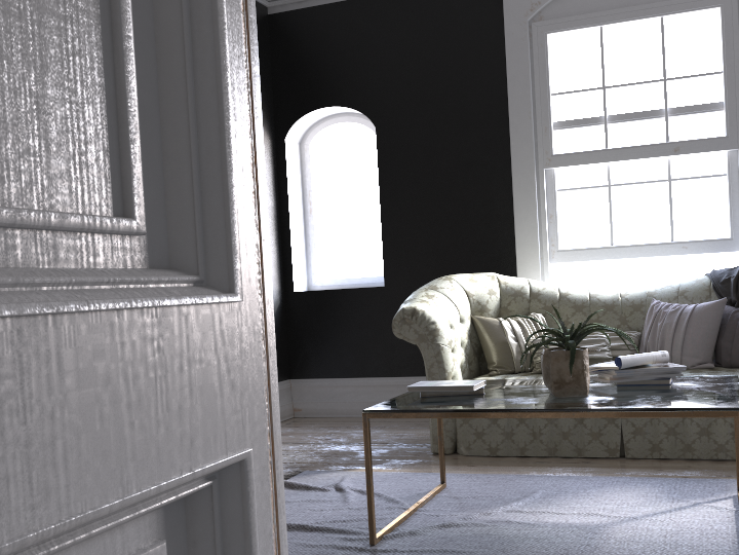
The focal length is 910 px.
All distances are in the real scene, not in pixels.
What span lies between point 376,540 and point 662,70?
448cm

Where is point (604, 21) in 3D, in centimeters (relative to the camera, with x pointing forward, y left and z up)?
(683, -173, 188)

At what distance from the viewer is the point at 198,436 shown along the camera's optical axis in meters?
0.86

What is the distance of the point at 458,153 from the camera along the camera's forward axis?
288 inches

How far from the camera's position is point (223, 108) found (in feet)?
3.08

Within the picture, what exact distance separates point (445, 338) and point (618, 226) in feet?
6.38

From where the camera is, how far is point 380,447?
238 inches

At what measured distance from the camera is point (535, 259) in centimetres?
698

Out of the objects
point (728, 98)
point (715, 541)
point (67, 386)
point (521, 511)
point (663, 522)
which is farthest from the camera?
point (728, 98)

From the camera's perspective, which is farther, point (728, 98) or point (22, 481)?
point (728, 98)

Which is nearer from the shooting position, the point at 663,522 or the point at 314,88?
the point at 663,522

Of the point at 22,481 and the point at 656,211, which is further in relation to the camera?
the point at 656,211

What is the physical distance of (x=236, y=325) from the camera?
0.94 meters

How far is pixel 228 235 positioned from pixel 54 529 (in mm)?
372

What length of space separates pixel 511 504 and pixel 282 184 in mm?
4321

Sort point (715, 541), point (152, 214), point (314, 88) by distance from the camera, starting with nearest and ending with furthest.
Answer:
point (152, 214) < point (715, 541) < point (314, 88)

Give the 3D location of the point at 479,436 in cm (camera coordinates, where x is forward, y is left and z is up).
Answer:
(557, -68, -98)

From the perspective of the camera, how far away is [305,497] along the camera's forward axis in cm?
463

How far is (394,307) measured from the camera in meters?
7.52

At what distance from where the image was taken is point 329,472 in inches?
208

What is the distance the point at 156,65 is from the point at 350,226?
7.11 meters

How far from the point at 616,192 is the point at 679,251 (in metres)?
0.64

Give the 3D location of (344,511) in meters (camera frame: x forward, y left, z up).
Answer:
(4.30, 0.12, -1.12)
